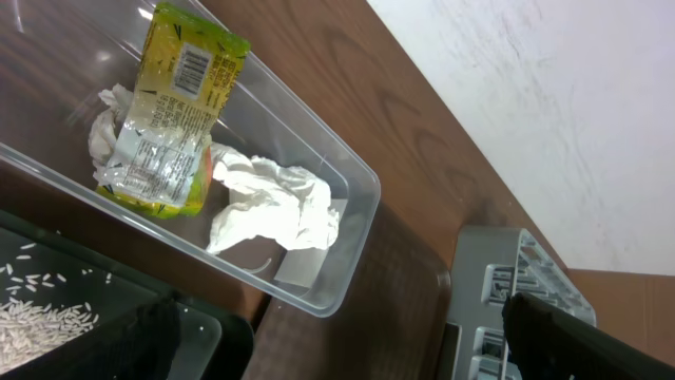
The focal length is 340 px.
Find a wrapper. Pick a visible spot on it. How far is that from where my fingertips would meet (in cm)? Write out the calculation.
Where the fingertips would meet: pixel (336, 312), depth ≈ 9.5 cm
Wrapper: pixel (174, 110), depth ≈ 21.5 cm
Forward = object depth - fingertip depth = 21.5 - 9.5 = 12.0 cm
Right of the fingertips ≈ -10.3 cm
Down from the fingertips ≈ -8.4 cm
Straight-line distance = √(forward² + right² + down²) = √(12.0² + (-10.3)² + (-8.4)²) = 17.9 cm
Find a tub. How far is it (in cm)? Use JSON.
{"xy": [348, 226], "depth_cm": 30.8}
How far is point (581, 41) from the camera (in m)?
0.427
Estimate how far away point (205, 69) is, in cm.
21.7
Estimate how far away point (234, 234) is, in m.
0.271
